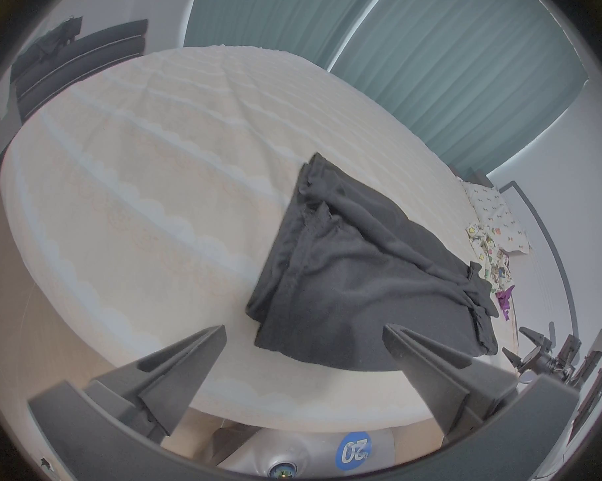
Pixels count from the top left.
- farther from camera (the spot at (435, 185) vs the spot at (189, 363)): The spot at (435, 185).
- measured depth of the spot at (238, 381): 3 inches.
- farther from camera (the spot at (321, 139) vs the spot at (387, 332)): The spot at (321, 139).
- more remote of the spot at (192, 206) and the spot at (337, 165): The spot at (337, 165).
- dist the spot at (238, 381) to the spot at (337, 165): 11 inches.
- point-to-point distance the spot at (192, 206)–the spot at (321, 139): 9 inches.
